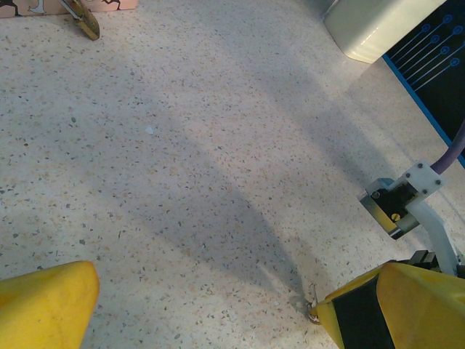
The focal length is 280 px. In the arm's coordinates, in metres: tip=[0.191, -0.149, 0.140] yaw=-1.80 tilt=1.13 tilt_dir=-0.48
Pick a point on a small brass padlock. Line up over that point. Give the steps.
Small brass padlock: at (81, 14)
Spot straight below the gripper: (143, 320)
Error right in the image ≈ -0.113 m
Error up in the image ≈ 0.249 m
Image right, in the arm's axes = (cos(yaw), sin(yaw)) = (cos(-1.80), sin(-1.80)) = (-0.227, -0.974)
Image up, in the arm's axes = (-sin(yaw), cos(yaw)) = (0.974, -0.227)
Move = error right * image right + error up * image up = -0.113 * (-0.227, -0.974) + 0.249 * (0.974, -0.227) = (0.268, 0.054) m
New position = tip + move = (0.191, -0.149) + (0.268, 0.054) = (0.459, -0.095) m
Length of the move = sqrt(0.268^2 + 0.054^2) = 0.273 m
Already lined up (within 0.02 m)? 0.273 >= 0.02, so no
